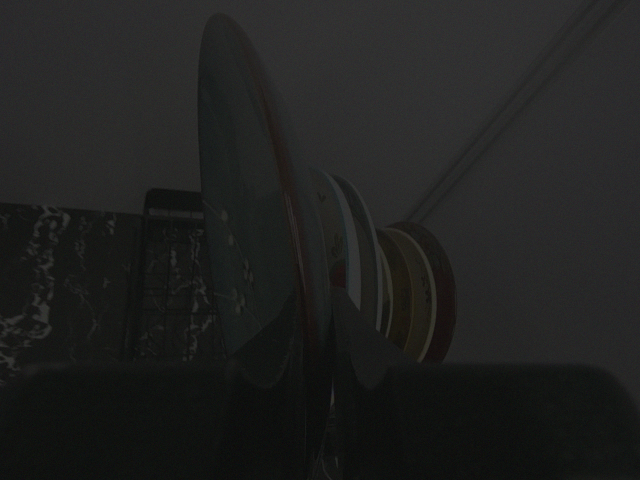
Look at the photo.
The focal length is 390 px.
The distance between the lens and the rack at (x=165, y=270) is 0.614m.
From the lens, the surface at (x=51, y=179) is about 0.565m away.
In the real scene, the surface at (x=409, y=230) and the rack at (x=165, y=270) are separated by 0.414m, point to point.
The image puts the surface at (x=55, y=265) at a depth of 0.558m.
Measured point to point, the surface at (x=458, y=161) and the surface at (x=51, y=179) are 0.630m apart.
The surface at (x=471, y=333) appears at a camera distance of 0.628m.
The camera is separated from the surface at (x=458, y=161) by 0.654m.
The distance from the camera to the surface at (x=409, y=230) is 0.370m.
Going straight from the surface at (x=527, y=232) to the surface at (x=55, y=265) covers 0.673m.
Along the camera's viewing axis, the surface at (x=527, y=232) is 0.545m out.
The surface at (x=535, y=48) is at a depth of 0.508m.
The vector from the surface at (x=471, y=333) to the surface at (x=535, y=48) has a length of 0.420m.
